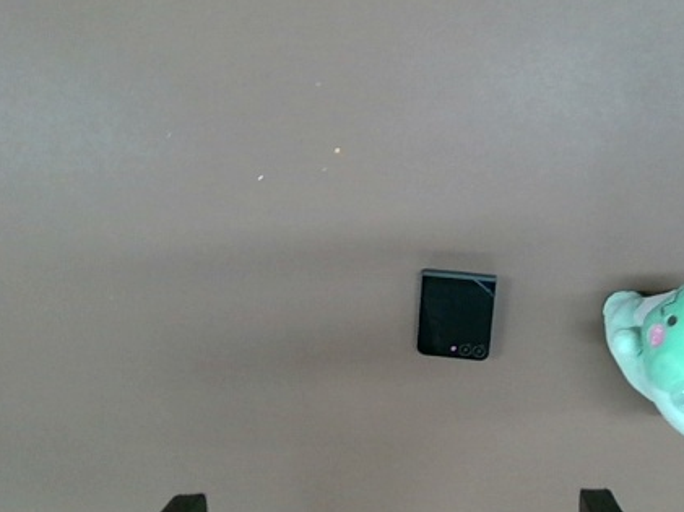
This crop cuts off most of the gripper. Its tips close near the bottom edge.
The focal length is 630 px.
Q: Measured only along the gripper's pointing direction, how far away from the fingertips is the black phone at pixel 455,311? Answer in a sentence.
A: In the pointing direction, the distance still to close between the jaws and the black phone at pixel 455,311 is 44.1 centimetres.
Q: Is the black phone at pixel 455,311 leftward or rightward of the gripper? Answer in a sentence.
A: To grasp the black phone at pixel 455,311, the jaws have to slide right.
